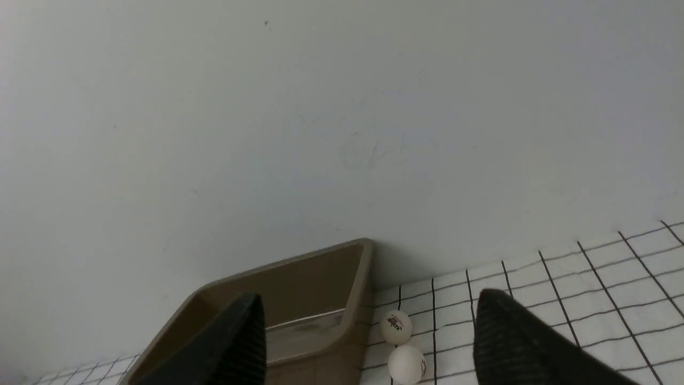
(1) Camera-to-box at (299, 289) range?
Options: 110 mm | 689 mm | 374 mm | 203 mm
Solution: 689 mm
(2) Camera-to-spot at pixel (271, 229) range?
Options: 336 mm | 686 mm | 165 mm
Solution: 686 mm
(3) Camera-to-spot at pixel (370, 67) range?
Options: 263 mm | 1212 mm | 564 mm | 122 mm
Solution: 564 mm
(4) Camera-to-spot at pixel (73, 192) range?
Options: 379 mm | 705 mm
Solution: 705 mm
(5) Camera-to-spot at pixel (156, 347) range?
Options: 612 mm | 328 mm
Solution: 612 mm
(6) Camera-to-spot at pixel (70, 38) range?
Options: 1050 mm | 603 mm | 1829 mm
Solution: 603 mm
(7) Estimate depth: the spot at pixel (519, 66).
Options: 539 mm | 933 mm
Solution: 539 mm
